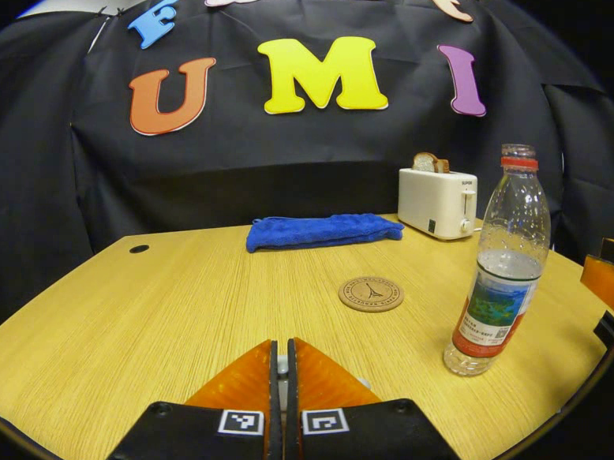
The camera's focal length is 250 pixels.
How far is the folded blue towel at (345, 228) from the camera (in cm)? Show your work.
True size ≈ 33.4 cm
Edges: (248, 235), (401, 224)
Apparent size = √((401 - 248)² + (235 - 224)²) = 153 px
Depth = focal length × true size / apparent size = 250 × 33.4 / 153 = 54.6 cm
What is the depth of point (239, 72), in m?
0.560
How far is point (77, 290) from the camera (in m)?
0.337
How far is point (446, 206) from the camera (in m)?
0.429
